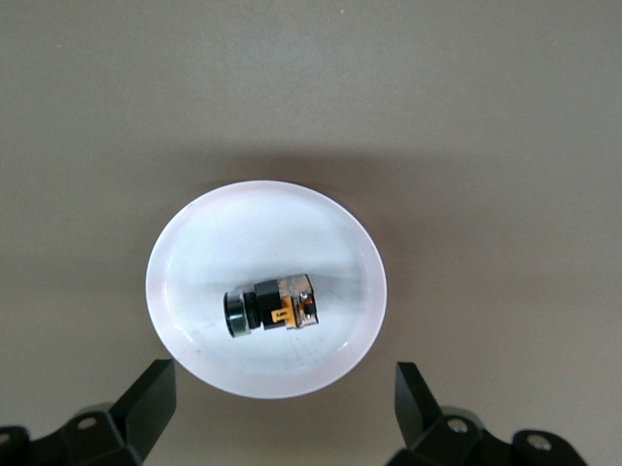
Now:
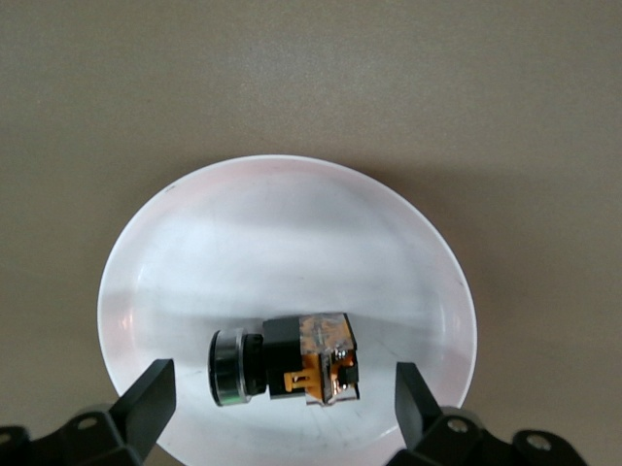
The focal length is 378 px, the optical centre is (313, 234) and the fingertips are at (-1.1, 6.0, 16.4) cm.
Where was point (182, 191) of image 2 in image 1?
[194, 207]
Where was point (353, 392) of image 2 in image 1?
[314, 319]
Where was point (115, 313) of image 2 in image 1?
[156, 292]
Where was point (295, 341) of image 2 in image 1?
[276, 292]
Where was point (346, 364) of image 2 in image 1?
[308, 303]
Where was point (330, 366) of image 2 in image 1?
[299, 304]
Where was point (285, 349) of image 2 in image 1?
[270, 297]
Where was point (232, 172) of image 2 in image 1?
[226, 192]
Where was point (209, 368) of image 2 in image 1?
[225, 314]
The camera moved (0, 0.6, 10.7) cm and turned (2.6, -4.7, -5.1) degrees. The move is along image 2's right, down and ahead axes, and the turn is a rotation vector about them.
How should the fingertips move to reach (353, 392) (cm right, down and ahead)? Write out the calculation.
Same point in image 1: (314, 319)
Lens distortion: small
Without the rotation = (314, 319) rotated by (-2.6, 4.7, 5.1) degrees = (337, 339)
Parallax in y = 339 - 392 = -53 px
Pixels from centre = 339 - 234 = 105 px
Depth = (focal length * move down - pixels from centre * move ahead) / parallax = (378 * 0.6 - 105 * 10.7) / (-53) = (226.8 - 1123.5) / (-53) = -896.7 / (-53) = 16.9 cm
Right of the camera = (x - centre x) * depth / focal length = (353 - 313) * 16.9 / 378 = 1.8 cm
Down from the camera = (y - centre y) * depth / focal length = (392 - 234) * 16.9 / 378 = 7.1 cm
From the fingertips = (right, down, depth) - fingertips = (1.8, 7.1, 16.9) - (-1.1, 6.0, 16.4) = (2.9, 1.1, 0.5) cm
Between the fingers? maybe
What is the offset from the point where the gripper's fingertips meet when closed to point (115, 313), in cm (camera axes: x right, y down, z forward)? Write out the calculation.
Same point in image 1: (156, 292)
Lens distortion: small
Without the rotation = (156, 292) rotated by (-2.6, 4.7, 5.1) degrees = (185, 295)
Parallax in x = 185 - 115 = 70 px
Pixels from centre = 185 - 313 = -128 px
Depth = (focal length * move right - pixels from centre * move ahead) / parallax = (378 * 0 - (-128) * 10.7) / 70 = (0 - (-1369.6)) / 70 = 1369.6 / 70 = 19.6 cm
Right of the camera = (x - centre x) * depth / focal length = (115 - 313) * 19.6 / 378 = -10.3 cm
Down from the camera = (y - centre y) * depth / focal length = (313 - 234) * 19.6 / 378 = 4.1 cm
From the fingertips = (right, down, depth) - fingertips = (-10.3, 4.1, 19.6) - (-1.1, 6.0, 16.4) = (-9.2, -1.9, 3.2) cm
Between the fingers? no
